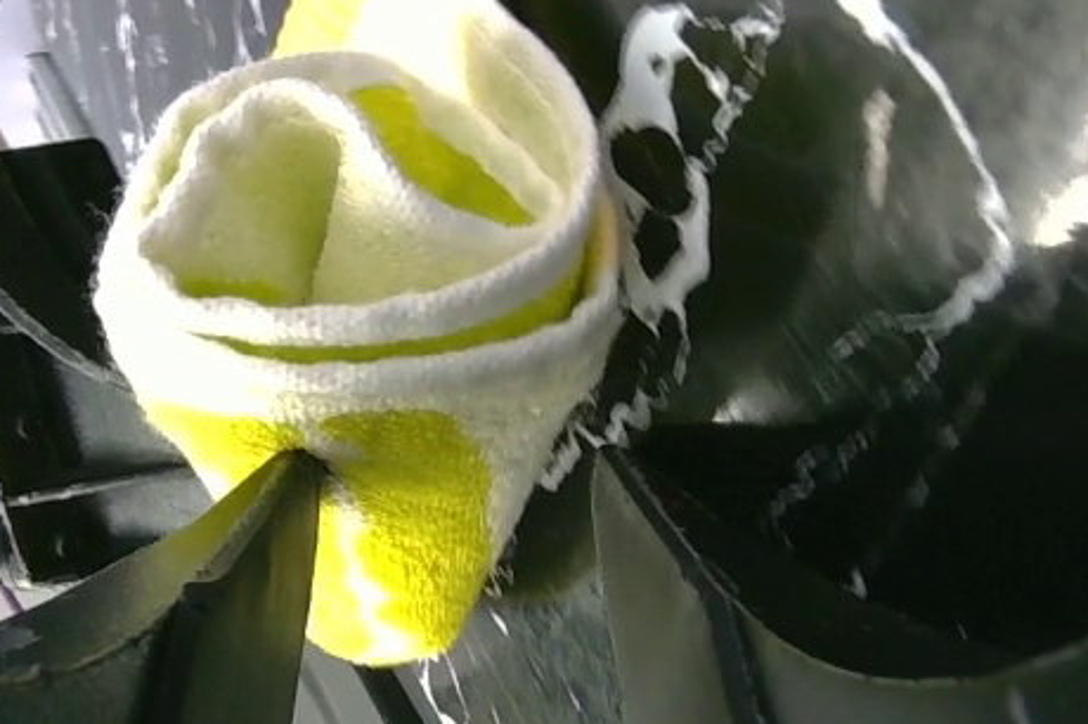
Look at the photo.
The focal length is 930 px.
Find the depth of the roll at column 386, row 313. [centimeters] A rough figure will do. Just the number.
11
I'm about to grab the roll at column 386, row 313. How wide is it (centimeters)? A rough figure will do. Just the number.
7
